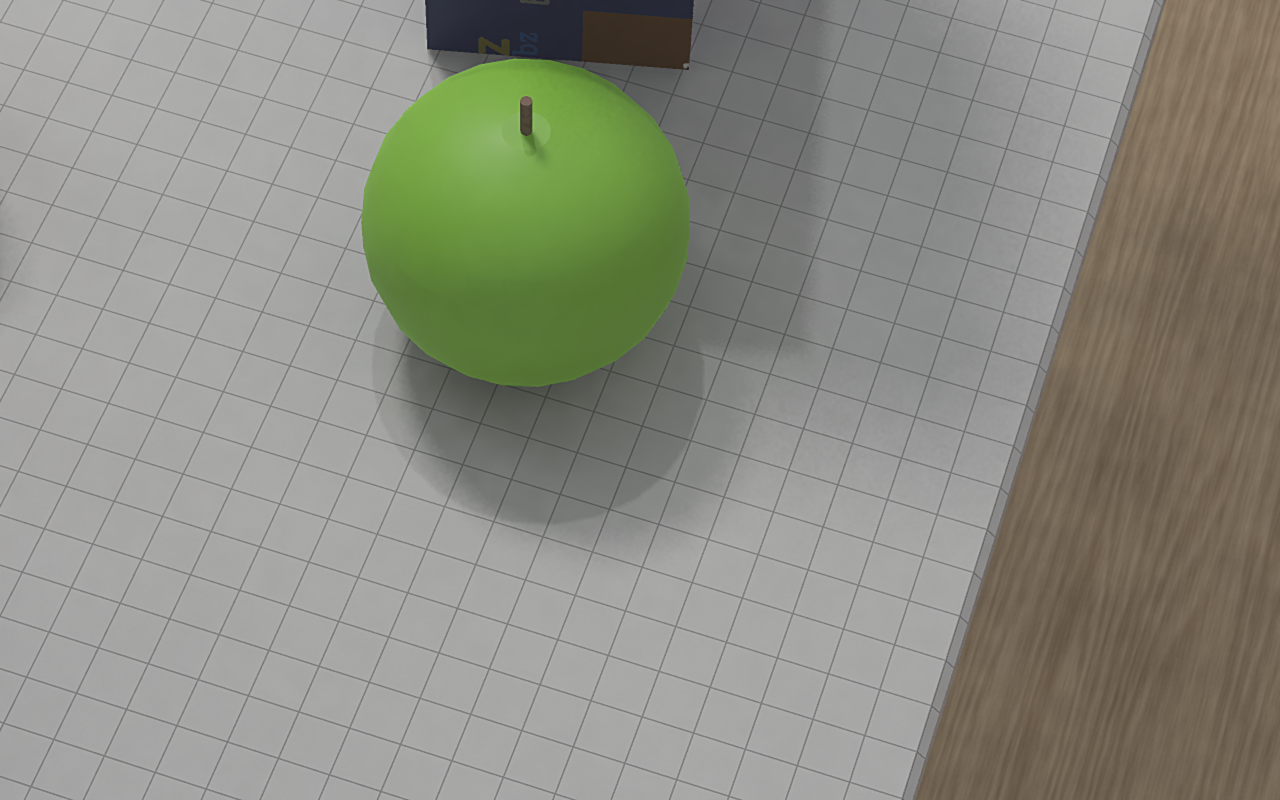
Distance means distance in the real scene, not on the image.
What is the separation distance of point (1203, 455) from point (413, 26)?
875mm

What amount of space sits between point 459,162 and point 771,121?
113 millimetres

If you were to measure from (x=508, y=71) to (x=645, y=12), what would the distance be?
0.233 feet

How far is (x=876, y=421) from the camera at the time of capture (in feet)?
2.235

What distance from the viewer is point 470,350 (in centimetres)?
64.8

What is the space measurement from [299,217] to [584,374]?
0.288 ft

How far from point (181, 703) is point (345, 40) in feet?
0.586

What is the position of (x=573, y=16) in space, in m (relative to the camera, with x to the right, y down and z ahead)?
(-0.016, -0.090, 0.718)

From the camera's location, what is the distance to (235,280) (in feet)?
2.284

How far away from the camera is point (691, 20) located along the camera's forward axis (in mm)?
716

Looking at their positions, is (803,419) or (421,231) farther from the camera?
(803,419)

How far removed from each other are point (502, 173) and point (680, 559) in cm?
9.3

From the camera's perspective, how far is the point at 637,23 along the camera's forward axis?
0.718 m

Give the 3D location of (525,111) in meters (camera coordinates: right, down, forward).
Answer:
(-0.024, -0.059, 0.631)

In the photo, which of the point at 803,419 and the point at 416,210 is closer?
the point at 416,210

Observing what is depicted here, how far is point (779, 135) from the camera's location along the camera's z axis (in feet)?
2.372

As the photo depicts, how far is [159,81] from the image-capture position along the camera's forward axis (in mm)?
726

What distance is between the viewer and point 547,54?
73.1cm

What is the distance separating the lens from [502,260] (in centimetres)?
63.3

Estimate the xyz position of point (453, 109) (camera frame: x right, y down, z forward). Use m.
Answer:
(-0.039, -0.061, 0.646)
